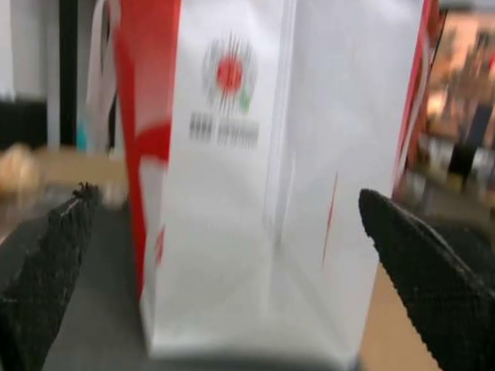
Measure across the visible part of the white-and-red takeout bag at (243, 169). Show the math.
True size ≈ 25.3 cm
Endpoints: (127, 169), (399, 169)
Size in pixels = 399 − 127 = 272 px
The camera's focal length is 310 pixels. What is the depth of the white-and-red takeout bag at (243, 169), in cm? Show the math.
Depth = focal length × true size / size in pixels = 310 × 25.3 / 272 = 28.8 cm
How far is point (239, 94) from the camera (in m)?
0.262
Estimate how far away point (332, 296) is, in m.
0.303
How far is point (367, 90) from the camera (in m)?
0.258
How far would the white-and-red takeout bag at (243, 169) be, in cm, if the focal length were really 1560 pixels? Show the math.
Depth = focal length × true size / size in pixels = 1560 × 25.3 / 272 = 145.1 cm
